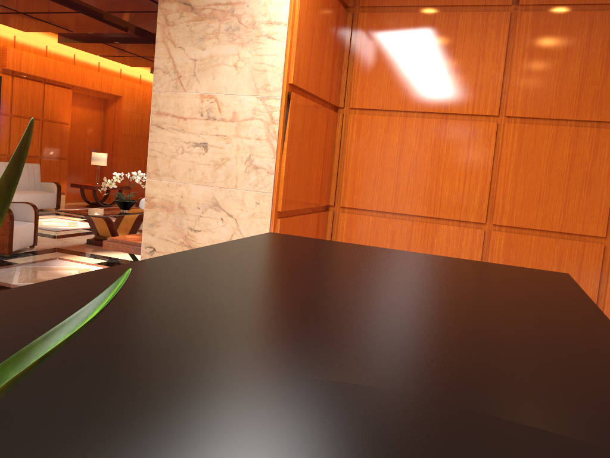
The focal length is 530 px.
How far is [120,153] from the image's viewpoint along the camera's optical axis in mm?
13569

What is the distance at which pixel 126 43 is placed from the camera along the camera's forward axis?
9.46 meters

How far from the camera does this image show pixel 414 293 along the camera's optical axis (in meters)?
1.07

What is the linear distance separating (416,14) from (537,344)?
12.2 feet

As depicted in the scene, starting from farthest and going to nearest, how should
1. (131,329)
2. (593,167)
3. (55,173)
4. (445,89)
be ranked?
(55,173)
(445,89)
(593,167)
(131,329)

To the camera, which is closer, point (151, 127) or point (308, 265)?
point (308, 265)

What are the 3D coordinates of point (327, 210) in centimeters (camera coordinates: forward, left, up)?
(438, -19, -2)

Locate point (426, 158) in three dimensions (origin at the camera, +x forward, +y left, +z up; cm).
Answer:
(407, -94, 38)

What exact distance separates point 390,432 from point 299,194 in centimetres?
317

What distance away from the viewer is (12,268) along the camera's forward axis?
5710 millimetres

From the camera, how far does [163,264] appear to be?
3.69 ft

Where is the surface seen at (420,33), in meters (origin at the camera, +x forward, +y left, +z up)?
(4.05, -0.88, 1.33)

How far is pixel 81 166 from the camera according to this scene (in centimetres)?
1306

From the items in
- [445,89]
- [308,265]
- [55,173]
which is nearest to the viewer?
[308,265]

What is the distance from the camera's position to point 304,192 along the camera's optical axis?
12.2 feet

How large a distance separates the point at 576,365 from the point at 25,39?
1221cm

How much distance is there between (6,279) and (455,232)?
170 inches

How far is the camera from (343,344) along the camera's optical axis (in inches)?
28.1

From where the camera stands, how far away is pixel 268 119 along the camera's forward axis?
3287mm

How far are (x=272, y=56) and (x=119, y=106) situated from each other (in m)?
11.3

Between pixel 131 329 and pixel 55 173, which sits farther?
pixel 55 173

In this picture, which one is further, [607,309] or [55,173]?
[55,173]

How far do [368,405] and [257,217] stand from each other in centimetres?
284
